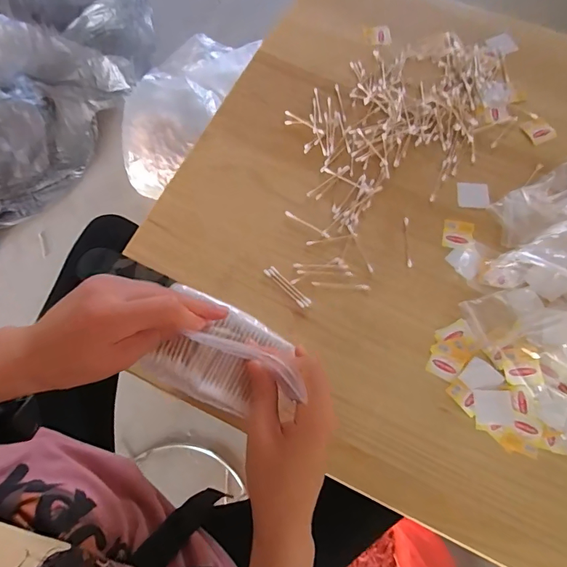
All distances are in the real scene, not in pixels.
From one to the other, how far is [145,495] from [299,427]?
0.28 meters

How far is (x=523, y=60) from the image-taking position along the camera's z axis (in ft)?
2.17

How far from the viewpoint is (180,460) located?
1.00 m

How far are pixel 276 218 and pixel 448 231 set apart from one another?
9.33 inches

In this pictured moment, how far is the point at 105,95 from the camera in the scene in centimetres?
125.3

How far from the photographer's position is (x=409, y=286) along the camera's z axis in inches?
21.43

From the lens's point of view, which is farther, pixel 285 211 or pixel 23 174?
pixel 23 174

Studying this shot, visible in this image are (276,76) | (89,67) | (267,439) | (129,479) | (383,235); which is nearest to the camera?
(267,439)

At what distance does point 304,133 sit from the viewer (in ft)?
2.04

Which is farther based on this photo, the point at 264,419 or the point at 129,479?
the point at 129,479

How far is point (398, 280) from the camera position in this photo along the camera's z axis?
0.55m

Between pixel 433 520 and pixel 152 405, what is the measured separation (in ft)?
2.50

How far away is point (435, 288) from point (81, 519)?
0.47 m

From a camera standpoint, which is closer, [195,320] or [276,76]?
[195,320]

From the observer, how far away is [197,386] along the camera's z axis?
1.095ft

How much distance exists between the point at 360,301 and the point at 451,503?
25.1cm

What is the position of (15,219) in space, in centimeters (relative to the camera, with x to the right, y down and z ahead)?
(-76.8, -18.5, 119.0)

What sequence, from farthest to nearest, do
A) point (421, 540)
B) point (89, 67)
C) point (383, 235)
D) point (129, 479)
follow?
point (89, 67)
point (421, 540)
point (383, 235)
point (129, 479)

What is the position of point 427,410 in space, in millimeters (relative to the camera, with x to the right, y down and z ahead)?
(174, 153, 499)

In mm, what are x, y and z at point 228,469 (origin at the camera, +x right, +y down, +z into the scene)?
(-131, 447, 994)

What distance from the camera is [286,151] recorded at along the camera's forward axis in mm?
617

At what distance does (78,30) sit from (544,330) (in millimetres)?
1387

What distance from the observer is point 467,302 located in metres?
0.54
